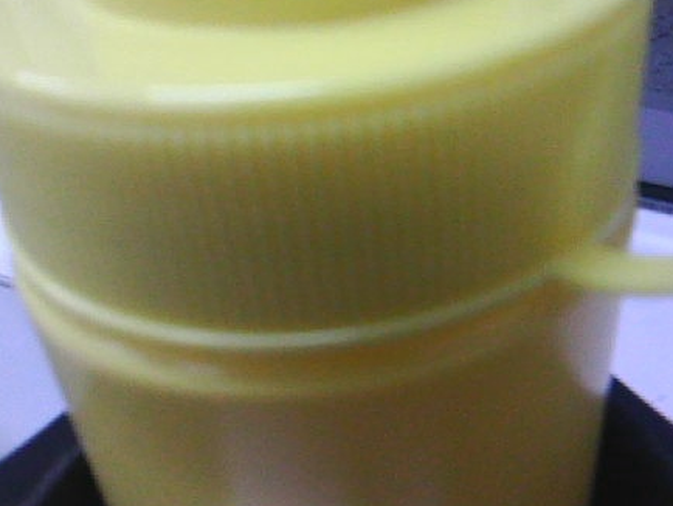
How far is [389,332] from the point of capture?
62mm

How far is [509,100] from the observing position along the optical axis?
0.064 m

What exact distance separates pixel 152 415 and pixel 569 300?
1.70 inches

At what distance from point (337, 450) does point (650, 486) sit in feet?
0.113

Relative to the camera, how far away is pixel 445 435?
66 mm

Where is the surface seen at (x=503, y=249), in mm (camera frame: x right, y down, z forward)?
(15, 0, 68)

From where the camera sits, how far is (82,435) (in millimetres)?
76

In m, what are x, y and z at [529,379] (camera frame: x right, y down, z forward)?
(0.018, 0.012, 0.071)

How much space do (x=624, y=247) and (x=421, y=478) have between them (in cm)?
7.8

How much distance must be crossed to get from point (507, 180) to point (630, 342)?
222 mm

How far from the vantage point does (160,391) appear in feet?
0.209

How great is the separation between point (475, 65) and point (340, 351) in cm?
2.6

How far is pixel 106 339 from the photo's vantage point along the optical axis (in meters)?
0.065

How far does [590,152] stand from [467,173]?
24 mm

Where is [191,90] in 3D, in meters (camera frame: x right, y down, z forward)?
(-0.011, -0.012, 0.056)

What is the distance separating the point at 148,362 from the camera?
0.063m

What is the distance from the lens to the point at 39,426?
205 mm

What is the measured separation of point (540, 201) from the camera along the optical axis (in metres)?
0.072
